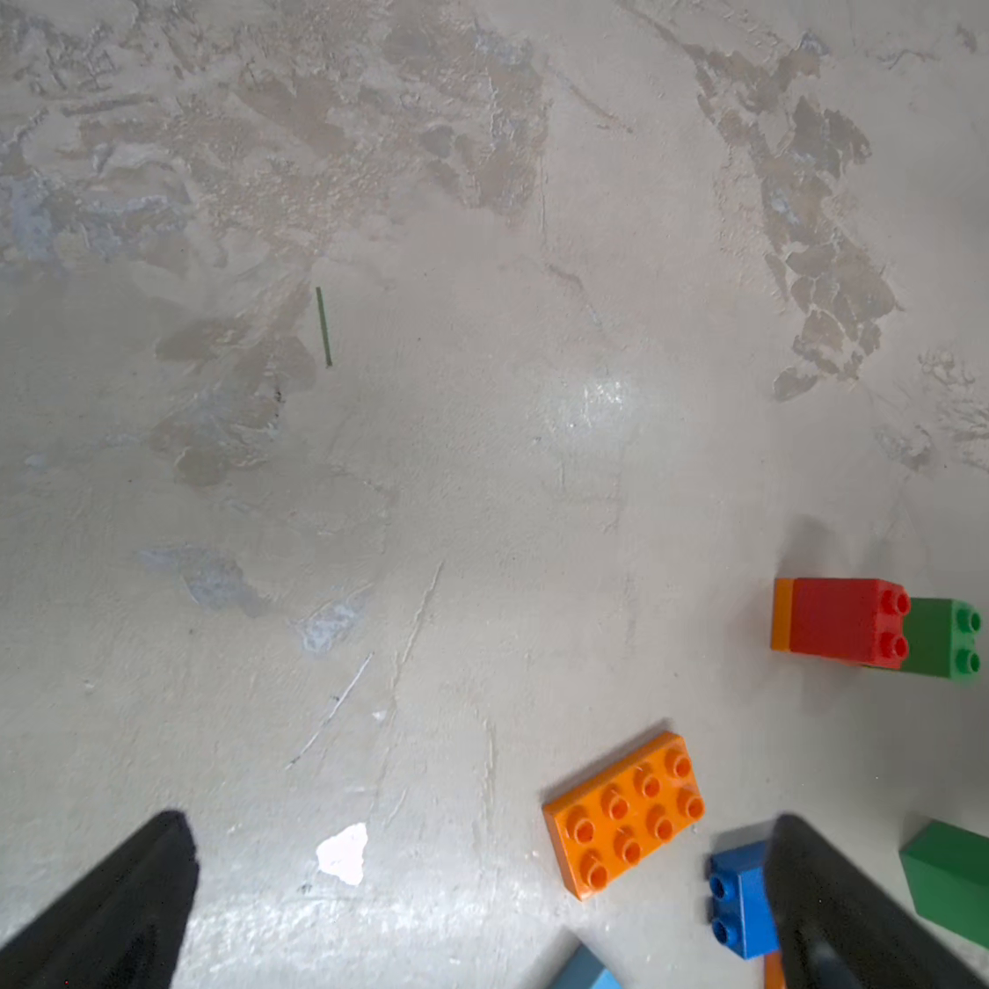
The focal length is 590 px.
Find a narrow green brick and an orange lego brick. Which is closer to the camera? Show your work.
Narrow green brick: pixel (942, 624), depth ≈ 24.4 cm
Orange lego brick: pixel (631, 807), depth ≈ 21.9 cm
Compare the depths: 21.9 < 24.4
Closer to the camera: orange lego brick
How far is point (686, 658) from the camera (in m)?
0.251
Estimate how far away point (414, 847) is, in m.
0.200
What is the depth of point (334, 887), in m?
0.189
